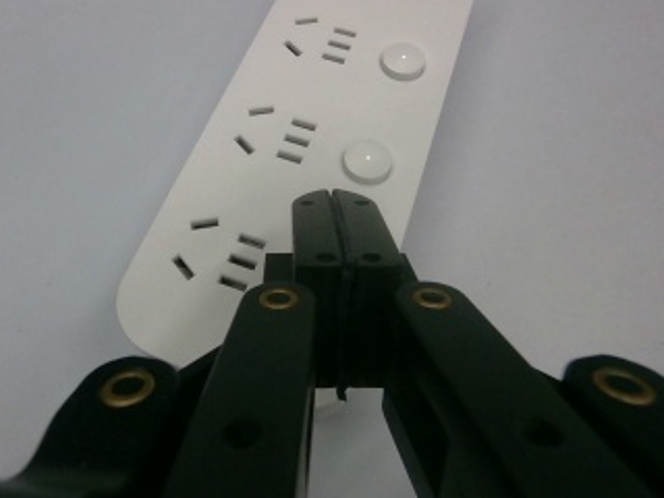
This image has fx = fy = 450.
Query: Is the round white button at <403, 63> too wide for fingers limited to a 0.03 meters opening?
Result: no
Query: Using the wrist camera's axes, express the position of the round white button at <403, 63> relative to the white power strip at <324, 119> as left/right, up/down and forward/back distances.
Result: right by 0.027 meters; up by 0.021 meters; forward by 0.007 meters
